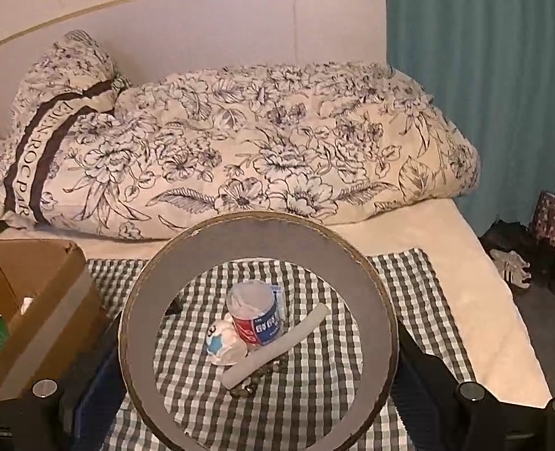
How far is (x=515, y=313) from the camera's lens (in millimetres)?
446

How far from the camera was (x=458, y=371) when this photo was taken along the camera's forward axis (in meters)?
0.369

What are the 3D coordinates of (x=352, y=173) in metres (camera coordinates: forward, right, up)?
(0.690, 0.149, 0.104)

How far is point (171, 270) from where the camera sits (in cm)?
10.9

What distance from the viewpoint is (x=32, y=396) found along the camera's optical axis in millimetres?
62

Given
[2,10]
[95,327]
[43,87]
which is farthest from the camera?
[2,10]

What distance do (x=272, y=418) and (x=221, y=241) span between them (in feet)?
1.095

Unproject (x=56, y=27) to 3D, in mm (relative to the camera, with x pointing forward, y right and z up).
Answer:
(1153, -965, 881)

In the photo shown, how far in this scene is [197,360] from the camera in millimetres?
446

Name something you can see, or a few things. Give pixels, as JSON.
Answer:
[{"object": "large grey ring", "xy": [260, 343]}]

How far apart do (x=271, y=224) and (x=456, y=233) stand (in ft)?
2.096

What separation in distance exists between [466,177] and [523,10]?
0.991m

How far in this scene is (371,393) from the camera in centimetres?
9.6

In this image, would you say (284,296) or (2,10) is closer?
(284,296)

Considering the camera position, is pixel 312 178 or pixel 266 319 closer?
pixel 266 319

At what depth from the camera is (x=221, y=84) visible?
84.0 cm

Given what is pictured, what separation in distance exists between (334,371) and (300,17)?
1170mm

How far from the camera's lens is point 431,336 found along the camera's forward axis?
1.427 feet
